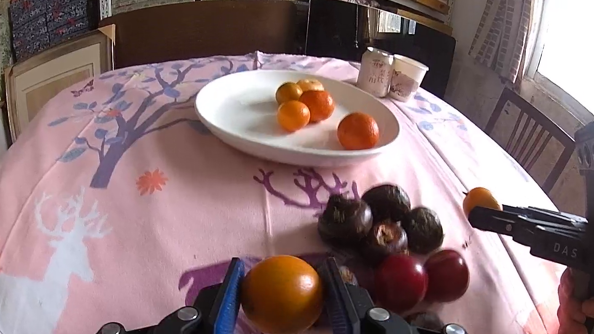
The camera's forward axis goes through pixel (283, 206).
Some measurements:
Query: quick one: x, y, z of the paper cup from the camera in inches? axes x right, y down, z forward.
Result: (9.6, -9.7, 15.9)
